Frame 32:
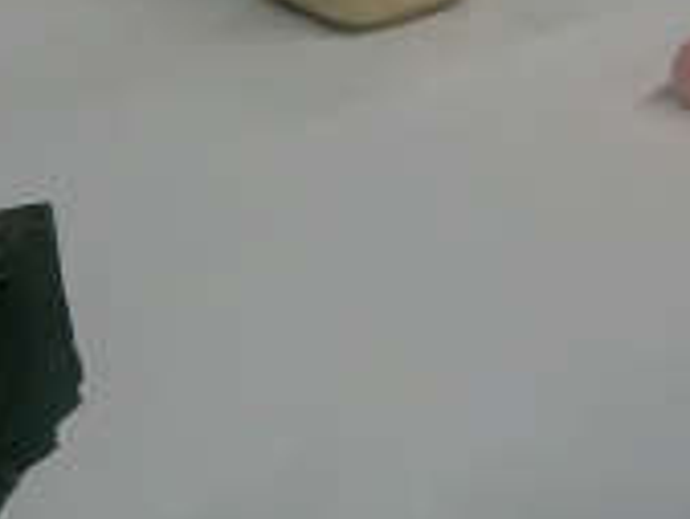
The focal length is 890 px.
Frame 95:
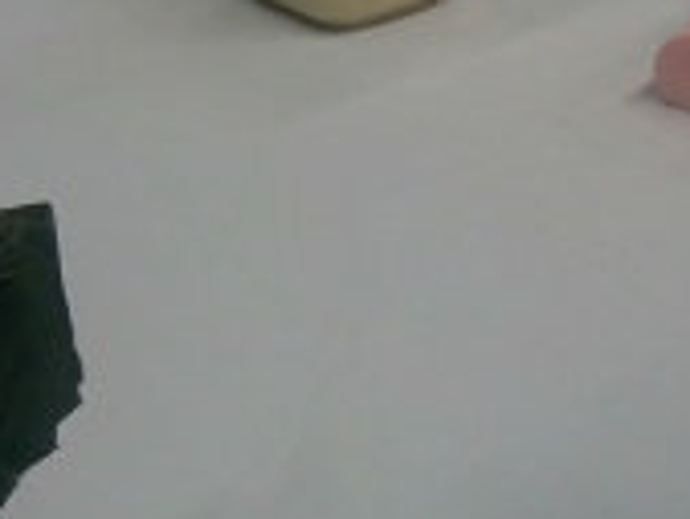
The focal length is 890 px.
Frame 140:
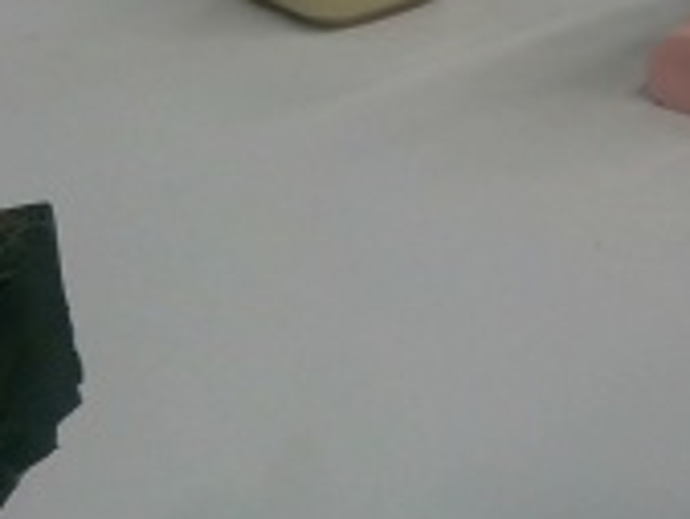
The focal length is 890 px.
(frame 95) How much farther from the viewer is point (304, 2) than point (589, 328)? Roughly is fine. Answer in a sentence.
Measured from the camera, point (304, 2) sits behind point (589, 328) by 15 centimetres.

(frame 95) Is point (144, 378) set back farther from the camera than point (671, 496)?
yes

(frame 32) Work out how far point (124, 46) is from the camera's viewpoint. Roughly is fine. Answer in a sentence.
Point (124, 46) sits 37 centimetres from the camera.

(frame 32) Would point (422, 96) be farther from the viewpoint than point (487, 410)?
yes

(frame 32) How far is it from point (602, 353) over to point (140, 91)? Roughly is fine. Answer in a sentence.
The actual distance between point (602, 353) and point (140, 91) is close to 20 centimetres.

